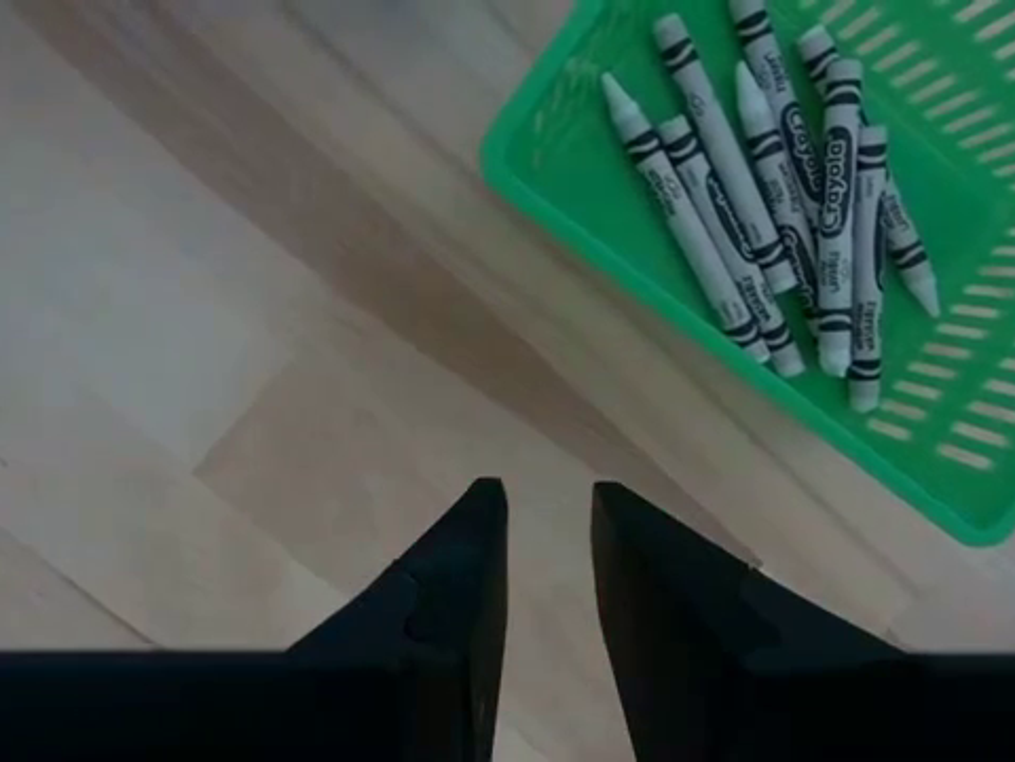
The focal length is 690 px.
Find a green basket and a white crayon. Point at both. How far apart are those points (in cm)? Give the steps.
Green basket: at (1013, 85), depth ~ 17.5 cm
White crayon: at (675, 130), depth ~ 19.0 cm
Offset in the image plane ~ 8.3 cm
Depth offset = 19.0 - 17.5 = 1.5 cm
Distance = sqrt(offset in the image plane**2 + depth offset**2) = sqrt(8.3**2 + 1.5**2) = 8.4 cm
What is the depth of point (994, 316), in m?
0.195
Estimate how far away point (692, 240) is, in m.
0.194
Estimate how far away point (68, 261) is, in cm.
18.7
